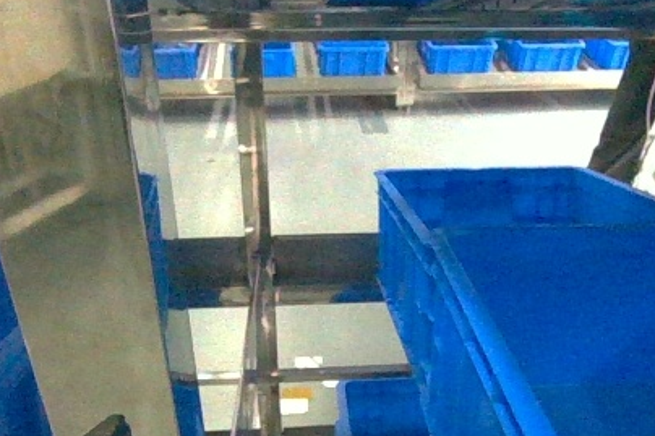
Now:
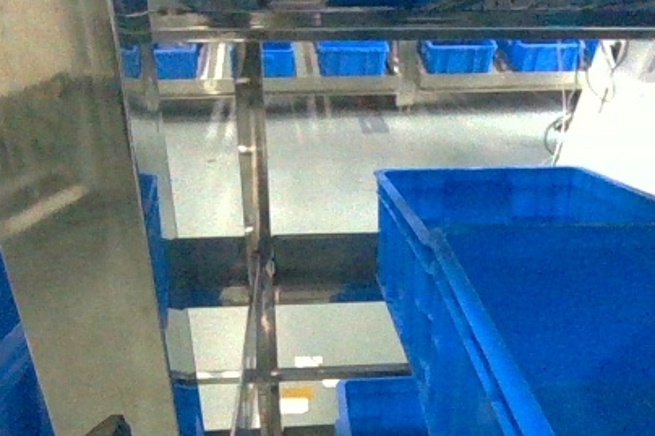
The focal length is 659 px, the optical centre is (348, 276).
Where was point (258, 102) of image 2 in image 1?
[258, 102]
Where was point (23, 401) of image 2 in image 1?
[23, 402]
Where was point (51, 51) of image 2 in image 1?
[50, 51]
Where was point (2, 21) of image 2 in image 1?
[0, 21]
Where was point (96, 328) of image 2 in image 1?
[96, 330]
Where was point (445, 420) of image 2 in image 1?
[446, 421]
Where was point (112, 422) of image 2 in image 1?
on the gripper
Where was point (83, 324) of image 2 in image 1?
[82, 327]
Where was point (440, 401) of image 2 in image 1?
[441, 402]
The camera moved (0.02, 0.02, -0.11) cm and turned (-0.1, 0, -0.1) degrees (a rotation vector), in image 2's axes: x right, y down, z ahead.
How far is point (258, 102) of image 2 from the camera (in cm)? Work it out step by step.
Same point in image 1: (258, 102)
Lens distortion: small
With the camera's turn undone = (258, 102) rotated by (0.1, 0, 0.1) degrees = (258, 101)
Disparity in y = 101 - 102 = -1 px, too small to triangulate
Depth by eye ~ 88.8 cm
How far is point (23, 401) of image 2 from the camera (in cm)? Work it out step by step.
Same point in image 1: (23, 402)
Lens distortion: small
With the camera's turn undone = (23, 402) rotated by (0.1, 0, 0.1) degrees = (23, 400)
Disparity in y = 400 - 401 = -1 px, too small to triangulate
Depth by eye ~ 37.7 cm
